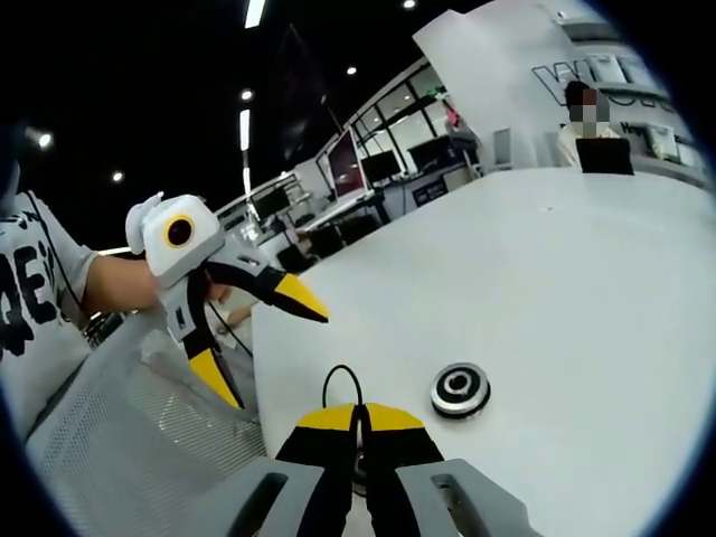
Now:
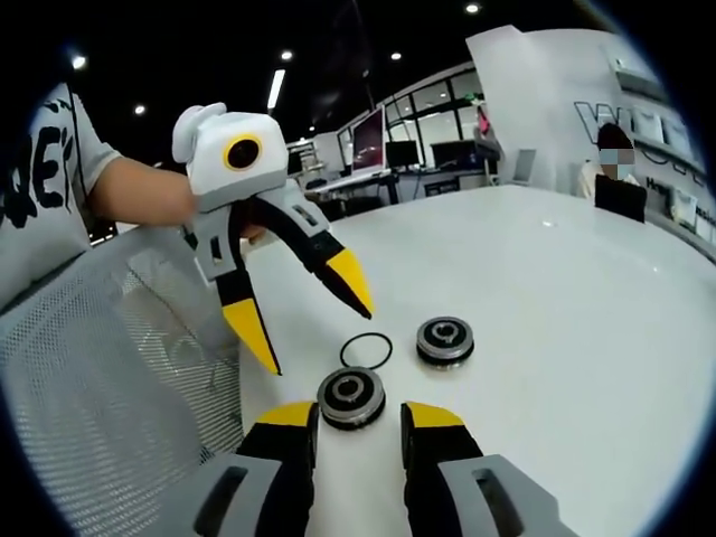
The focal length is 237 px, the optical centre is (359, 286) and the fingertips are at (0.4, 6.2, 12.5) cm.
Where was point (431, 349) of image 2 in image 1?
[447, 406]
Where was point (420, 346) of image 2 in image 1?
[435, 403]
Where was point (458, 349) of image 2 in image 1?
[475, 399]
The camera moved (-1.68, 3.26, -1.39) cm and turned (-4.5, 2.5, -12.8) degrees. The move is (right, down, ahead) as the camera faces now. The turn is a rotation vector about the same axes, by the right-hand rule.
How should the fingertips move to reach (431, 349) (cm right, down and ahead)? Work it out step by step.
Match in image 1: (447, 406)
Lens distortion: too large to triangulate
Depth by eye ~ 15.3 cm
Right of the camera ~ 4.9 cm
Down from the camera ~ 4.3 cm
From the fingertips = (right, down, depth) - fingertips = (4.9, 4.3, 15.3) - (0.4, 6.2, 12.5) = (4.5, -1.9, 2.8) cm
Between the fingers? no
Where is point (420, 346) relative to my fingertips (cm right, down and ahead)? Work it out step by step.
Match in image 1: (435, 403)
Lens distortion: too large to triangulate
Depth by eye ~ 16.2 cm
Right of the camera ~ 4.3 cm
Down from the camera ~ 4.3 cm
From the fingertips = (right, down, depth) - fingertips = (4.3, 4.3, 16.2) - (0.4, 6.2, 12.5) = (3.9, -1.9, 3.7) cm
Between the fingers? no
